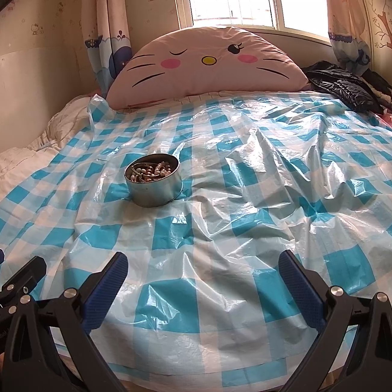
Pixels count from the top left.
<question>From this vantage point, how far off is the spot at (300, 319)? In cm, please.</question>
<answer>About 11.6cm.</answer>
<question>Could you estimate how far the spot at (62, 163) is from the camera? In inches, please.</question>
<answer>About 18.3in.</answer>
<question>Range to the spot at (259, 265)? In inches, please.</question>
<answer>About 6.6in.</answer>
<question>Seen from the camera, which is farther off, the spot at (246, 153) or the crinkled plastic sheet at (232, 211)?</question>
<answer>The spot at (246, 153).</answer>
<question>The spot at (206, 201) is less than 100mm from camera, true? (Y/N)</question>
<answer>N.</answer>
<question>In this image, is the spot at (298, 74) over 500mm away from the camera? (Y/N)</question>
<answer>Y.</answer>
